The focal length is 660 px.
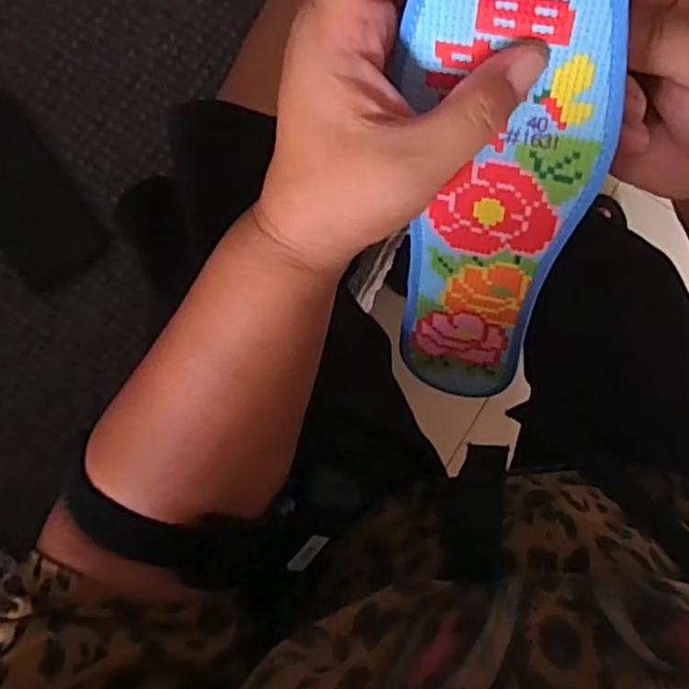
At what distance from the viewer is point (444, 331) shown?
0.32 meters

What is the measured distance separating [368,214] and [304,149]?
3.2 cm

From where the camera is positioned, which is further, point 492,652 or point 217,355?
point 217,355

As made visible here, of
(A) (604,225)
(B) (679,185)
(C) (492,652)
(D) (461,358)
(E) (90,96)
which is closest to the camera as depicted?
(C) (492,652)

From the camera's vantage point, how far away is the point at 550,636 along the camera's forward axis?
243 millimetres

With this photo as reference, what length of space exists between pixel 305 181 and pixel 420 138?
0.05m

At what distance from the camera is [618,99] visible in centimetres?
20.9

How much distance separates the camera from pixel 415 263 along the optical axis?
0.29 meters

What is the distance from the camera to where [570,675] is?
23.2cm

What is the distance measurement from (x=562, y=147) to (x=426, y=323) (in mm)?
116

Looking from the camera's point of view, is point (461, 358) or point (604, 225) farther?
point (604, 225)

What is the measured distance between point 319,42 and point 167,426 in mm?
159

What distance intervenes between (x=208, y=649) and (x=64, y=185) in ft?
1.43

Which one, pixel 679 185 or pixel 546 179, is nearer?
pixel 546 179

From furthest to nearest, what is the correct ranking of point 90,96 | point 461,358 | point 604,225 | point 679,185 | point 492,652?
point 90,96 > point 604,225 > point 461,358 > point 679,185 > point 492,652

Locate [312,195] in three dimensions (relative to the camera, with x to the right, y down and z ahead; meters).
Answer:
(-0.011, -0.052, 0.233)

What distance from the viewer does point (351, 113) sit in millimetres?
211

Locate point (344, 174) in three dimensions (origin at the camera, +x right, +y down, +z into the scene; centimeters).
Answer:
(0.0, -5.7, 22.1)

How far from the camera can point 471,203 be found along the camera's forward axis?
0.836 ft

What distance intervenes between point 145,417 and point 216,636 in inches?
4.05

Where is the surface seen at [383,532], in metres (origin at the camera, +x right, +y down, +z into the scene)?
(0.023, 0.109, 0.385)

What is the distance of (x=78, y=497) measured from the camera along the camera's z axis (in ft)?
1.00

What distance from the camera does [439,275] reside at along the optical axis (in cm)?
29.0
